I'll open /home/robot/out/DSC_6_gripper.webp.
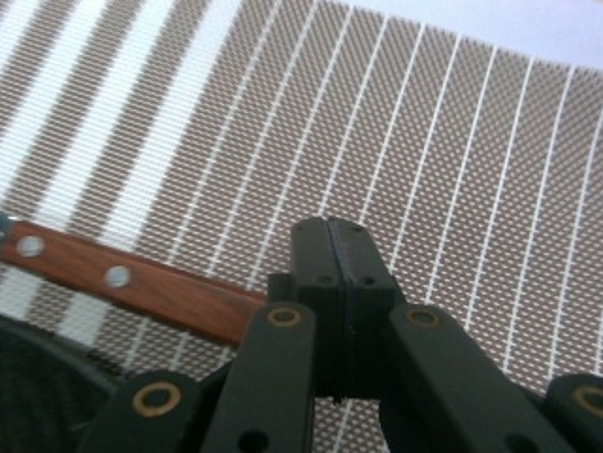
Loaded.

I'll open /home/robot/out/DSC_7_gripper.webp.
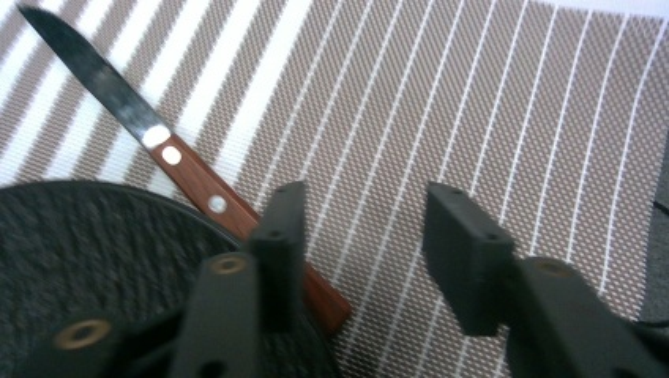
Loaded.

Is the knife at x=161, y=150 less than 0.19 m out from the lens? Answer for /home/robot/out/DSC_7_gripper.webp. yes
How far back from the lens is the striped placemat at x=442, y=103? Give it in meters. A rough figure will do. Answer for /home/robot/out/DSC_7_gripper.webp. The depth is 0.14 m.
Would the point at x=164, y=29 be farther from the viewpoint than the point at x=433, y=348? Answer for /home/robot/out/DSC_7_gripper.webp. yes
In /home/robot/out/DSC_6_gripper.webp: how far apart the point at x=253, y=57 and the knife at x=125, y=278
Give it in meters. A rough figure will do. approx 0.08 m
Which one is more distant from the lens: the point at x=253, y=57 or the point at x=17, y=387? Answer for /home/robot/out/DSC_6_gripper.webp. The point at x=253, y=57 is more distant.
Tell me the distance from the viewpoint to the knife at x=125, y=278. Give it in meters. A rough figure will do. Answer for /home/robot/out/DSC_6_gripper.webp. Looks like 0.11 m.
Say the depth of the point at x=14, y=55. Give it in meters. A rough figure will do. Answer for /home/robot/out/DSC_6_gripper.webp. That's 0.14 m.
